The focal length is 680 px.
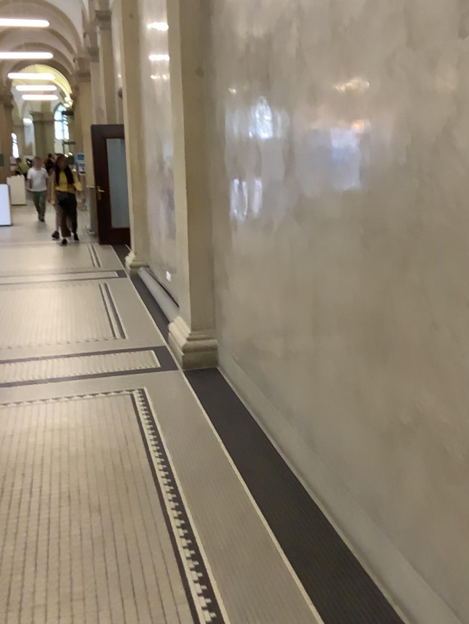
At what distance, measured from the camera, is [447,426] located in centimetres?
199

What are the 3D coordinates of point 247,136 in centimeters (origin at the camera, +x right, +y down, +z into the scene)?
(7, -98, 378)

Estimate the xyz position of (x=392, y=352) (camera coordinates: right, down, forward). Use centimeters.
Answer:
(53, 13, 230)

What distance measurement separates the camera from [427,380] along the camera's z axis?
6.84ft

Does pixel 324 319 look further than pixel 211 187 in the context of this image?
No

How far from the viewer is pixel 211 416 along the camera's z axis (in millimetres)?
4182

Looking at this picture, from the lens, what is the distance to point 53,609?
2.46m

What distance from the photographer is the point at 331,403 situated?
114 inches

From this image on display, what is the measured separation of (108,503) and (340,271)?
151cm

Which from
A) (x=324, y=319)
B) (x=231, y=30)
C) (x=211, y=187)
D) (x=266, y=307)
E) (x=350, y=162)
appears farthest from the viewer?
(x=211, y=187)

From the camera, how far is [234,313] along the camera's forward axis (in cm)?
448

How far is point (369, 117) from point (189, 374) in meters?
3.00

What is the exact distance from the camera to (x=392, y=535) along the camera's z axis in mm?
2414

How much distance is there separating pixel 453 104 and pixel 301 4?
4.24ft

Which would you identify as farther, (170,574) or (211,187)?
(211,187)

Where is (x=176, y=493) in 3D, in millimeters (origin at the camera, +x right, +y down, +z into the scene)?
(-270, 847, 3241)

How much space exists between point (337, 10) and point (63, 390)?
3.16 meters

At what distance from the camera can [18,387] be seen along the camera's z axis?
15.6 ft

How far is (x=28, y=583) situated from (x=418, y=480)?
149 centimetres

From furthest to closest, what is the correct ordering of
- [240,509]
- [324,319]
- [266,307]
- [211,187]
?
1. [211,187]
2. [266,307]
3. [240,509]
4. [324,319]

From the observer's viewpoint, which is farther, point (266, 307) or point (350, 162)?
point (266, 307)

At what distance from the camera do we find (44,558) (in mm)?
2768

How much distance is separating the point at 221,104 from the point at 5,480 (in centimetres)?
264
